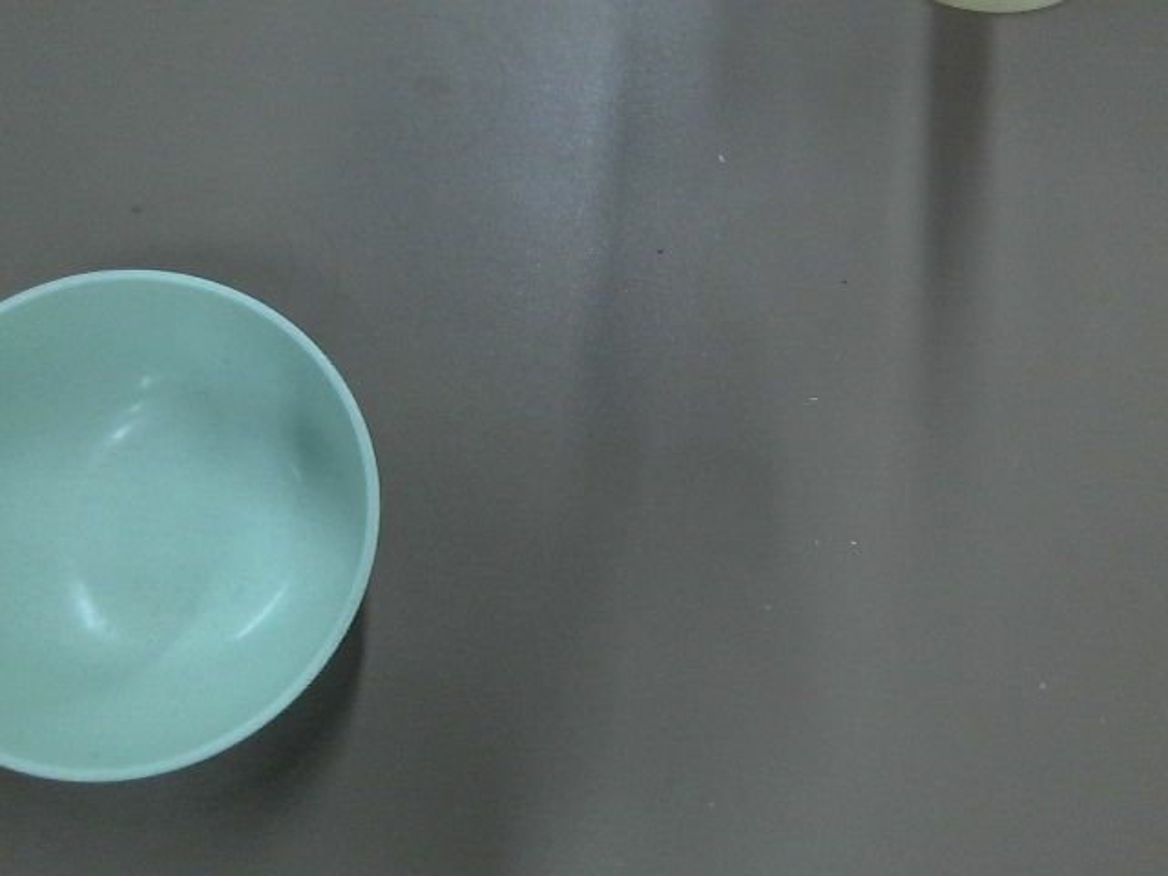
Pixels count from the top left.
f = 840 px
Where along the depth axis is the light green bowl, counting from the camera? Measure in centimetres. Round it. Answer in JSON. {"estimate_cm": 28}
